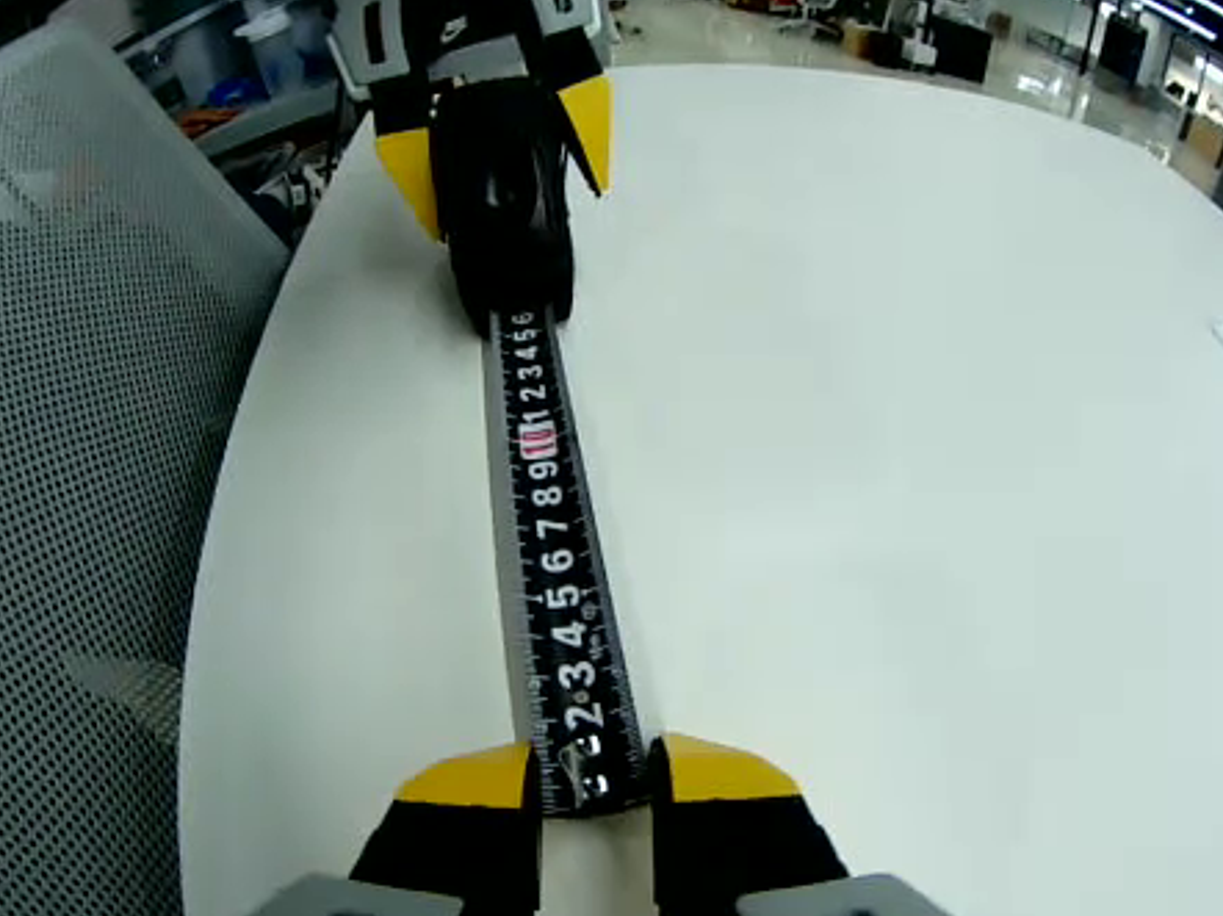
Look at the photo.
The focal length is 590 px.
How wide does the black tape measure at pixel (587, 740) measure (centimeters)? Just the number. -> 2.2
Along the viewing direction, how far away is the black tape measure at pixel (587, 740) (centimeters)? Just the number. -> 11.3
